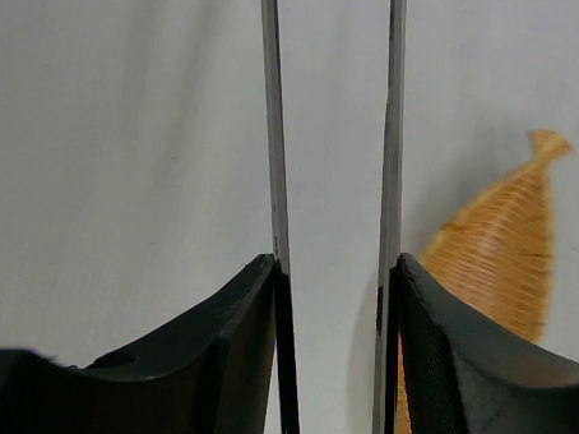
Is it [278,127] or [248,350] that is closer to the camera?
[248,350]

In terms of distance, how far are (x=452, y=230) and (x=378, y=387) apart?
12.3cm

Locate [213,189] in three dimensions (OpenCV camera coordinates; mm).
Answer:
(-52, -19, 354)

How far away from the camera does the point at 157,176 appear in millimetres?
352

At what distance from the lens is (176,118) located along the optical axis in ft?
1.16

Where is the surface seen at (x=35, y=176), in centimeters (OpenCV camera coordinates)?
(-17.1, -2.7, 34.8)

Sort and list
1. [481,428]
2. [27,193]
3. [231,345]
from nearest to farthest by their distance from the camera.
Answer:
[481,428], [231,345], [27,193]

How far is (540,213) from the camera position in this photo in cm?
32.7

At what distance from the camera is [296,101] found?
14.16 inches

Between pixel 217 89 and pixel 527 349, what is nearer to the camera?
pixel 527 349

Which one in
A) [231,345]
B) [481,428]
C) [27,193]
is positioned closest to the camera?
[481,428]

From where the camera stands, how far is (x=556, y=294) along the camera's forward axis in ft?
1.19

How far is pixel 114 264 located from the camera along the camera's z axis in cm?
34.8

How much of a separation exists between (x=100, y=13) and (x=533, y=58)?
1.065 ft

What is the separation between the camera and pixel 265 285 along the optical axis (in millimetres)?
127

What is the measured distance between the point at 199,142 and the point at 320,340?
16.3 centimetres

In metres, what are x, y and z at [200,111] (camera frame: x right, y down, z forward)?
(-0.062, -0.074, 0.356)

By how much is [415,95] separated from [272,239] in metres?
0.15

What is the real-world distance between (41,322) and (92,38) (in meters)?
0.20

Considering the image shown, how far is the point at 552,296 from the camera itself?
363mm

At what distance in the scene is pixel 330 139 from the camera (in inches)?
14.16

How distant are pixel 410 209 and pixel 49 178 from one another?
0.25 m

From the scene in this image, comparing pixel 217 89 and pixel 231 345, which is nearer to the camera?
pixel 231 345
